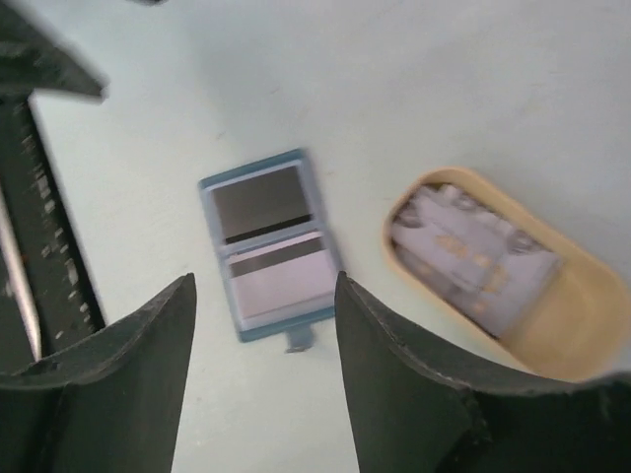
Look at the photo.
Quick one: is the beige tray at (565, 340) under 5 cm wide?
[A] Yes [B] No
B
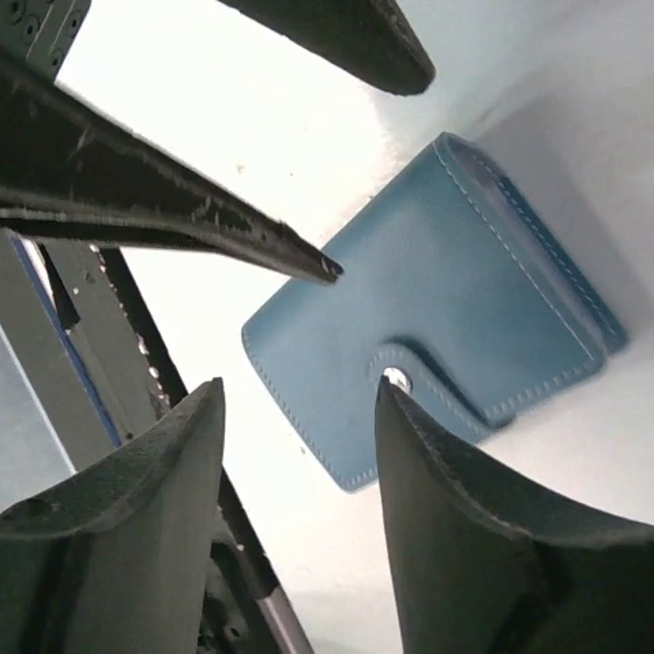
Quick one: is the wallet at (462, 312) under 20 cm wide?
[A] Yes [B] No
A
